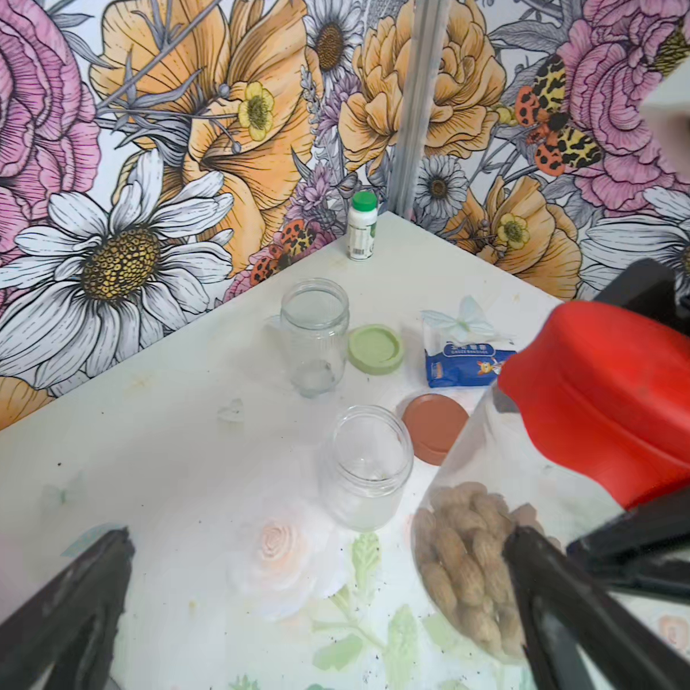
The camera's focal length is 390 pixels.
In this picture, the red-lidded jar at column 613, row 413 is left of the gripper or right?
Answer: Right
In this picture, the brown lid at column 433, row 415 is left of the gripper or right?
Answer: Right
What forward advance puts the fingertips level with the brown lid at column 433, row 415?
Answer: 319 millimeters
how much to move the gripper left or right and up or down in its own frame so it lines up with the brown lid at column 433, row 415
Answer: Right by 134 millimeters / down by 210 millimeters
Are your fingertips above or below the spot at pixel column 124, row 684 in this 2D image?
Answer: Above
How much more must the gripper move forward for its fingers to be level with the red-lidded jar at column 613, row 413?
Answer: 21 millimeters
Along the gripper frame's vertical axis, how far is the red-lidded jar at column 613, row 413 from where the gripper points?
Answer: Up by 24 millimeters
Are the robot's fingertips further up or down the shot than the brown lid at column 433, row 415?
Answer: Down
